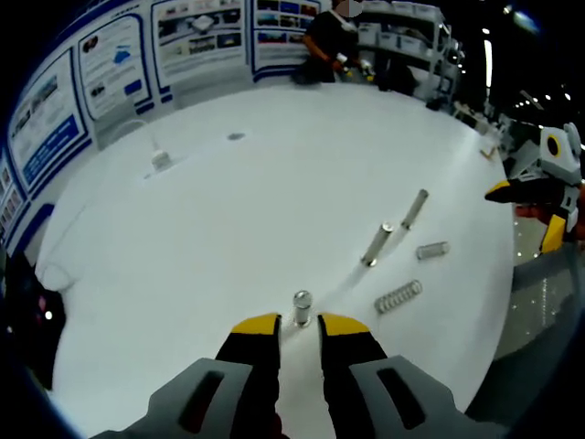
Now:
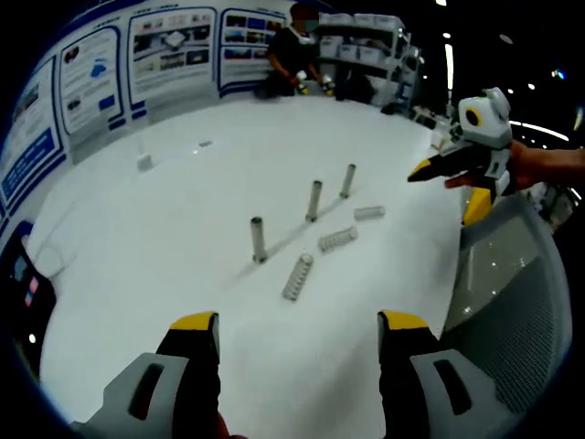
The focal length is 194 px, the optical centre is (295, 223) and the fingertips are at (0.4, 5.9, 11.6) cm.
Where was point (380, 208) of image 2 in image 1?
[443, 245]
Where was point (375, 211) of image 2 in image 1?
[438, 249]
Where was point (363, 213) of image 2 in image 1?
[426, 250]
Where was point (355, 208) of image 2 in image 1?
[417, 245]
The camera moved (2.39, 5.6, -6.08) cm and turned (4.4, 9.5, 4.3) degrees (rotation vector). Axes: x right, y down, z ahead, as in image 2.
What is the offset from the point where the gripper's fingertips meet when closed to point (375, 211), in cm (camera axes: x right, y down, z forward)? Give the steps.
Match in image 1: (438, 249)
Lens distortion: too large to triangulate
Estimated depth ≈ 27.9 cm
Right of the camera ≈ 12.2 cm
Down from the camera ≈ -1.9 cm
From the fingertips = (right, down, depth) − fingertips = (12.2, -1.9, 27.9) − (0.4, 5.9, 11.6) = (11.8, -7.8, 16.3) cm
Between the fingers? no
